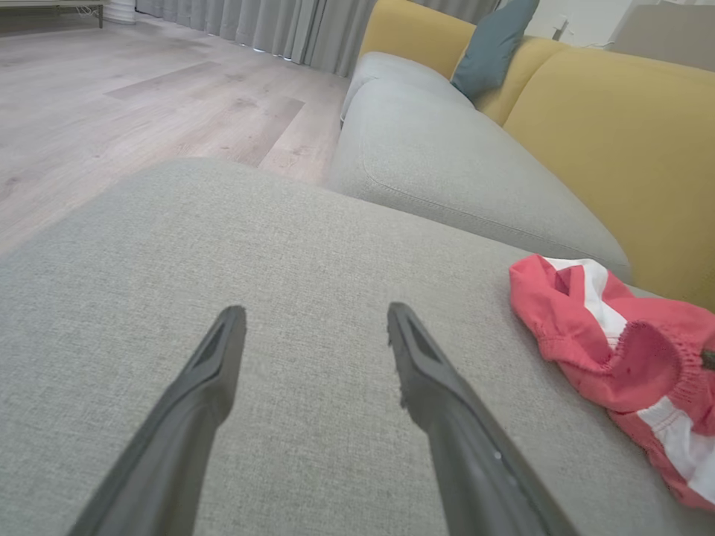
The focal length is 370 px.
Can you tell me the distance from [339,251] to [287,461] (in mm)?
187

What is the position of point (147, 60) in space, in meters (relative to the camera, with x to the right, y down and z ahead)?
(-1.189, -1.187, 1.964)

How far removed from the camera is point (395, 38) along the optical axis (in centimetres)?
253.3

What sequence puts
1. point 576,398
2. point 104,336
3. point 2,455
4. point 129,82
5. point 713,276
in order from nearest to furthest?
point 2,455, point 104,336, point 576,398, point 713,276, point 129,82

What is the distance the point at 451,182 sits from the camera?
2.174 feet

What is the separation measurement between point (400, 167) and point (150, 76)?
175.0cm

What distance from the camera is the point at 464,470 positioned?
2.49 inches

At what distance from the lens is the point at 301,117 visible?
1984 mm

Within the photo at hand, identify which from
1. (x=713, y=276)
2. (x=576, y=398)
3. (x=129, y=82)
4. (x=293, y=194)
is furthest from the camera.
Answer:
(x=129, y=82)

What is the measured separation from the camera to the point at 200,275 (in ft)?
0.805

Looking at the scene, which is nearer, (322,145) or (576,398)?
(576,398)

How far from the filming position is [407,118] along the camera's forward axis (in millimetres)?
925

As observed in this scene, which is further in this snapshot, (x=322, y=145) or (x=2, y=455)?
(x=322, y=145)

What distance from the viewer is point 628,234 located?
31.30 inches

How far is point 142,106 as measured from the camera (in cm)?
141.1

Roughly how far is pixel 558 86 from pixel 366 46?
176.9cm

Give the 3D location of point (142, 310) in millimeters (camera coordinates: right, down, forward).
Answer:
(-131, 26, 208)

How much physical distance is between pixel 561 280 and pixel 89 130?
55.42 inches

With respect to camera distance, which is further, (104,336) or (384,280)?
(384,280)

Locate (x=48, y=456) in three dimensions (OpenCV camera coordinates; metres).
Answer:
(-0.133, 0.082, 0.136)

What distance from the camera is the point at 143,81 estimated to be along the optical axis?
5.459 feet

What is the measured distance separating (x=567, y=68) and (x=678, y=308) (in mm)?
1264

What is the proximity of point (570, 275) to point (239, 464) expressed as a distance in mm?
296
